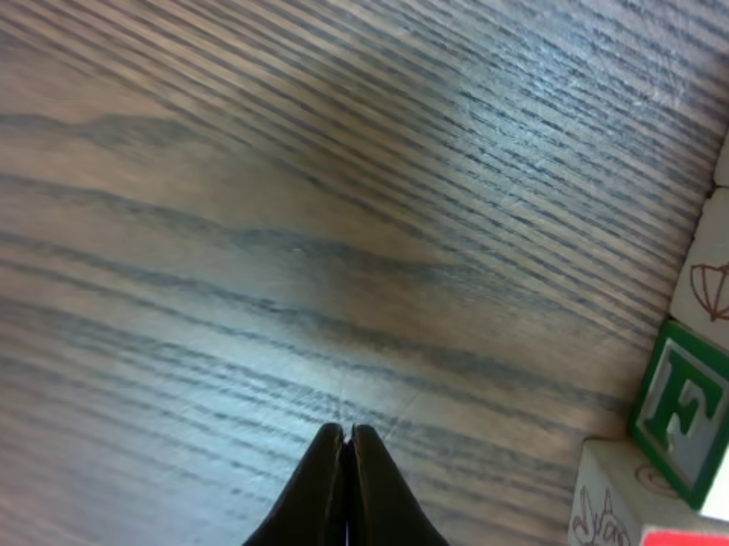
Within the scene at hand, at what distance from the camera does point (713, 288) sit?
0.101 m

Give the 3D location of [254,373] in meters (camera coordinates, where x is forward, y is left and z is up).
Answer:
(0.124, 0.028, -0.026)

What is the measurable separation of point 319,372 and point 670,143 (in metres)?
0.094

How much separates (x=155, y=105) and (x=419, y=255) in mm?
70

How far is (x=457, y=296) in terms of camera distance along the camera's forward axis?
11.7 centimetres

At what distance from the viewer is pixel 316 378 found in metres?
0.123

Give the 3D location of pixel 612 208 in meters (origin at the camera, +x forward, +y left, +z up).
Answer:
(0.110, -0.055, 0.014)

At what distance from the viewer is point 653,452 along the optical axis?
110 millimetres

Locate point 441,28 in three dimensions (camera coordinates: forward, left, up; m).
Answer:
(0.104, -0.016, 0.052)

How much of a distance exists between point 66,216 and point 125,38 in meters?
0.044

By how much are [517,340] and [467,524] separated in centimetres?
5.2

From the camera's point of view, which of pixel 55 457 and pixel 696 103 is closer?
pixel 696 103

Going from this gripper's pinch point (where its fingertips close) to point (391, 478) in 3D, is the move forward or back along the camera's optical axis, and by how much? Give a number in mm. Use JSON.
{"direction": "back", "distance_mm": 25}

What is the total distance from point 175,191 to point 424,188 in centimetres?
5.8

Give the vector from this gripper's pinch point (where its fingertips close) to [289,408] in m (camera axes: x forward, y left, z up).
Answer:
(0.031, 0.015, 0.000)

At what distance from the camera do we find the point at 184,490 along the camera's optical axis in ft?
0.437

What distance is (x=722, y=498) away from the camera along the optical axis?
9.2cm

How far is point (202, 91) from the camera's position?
10.9cm

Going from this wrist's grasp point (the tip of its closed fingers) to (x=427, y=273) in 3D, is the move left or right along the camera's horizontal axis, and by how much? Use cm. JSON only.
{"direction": "right", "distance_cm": 1.9}

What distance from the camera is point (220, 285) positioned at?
11.9cm

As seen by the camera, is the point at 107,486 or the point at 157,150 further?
the point at 107,486

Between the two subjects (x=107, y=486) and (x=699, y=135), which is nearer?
(x=699, y=135)

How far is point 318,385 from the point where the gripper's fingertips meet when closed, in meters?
0.031

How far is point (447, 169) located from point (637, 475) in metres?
0.078

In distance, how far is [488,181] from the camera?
11.0cm
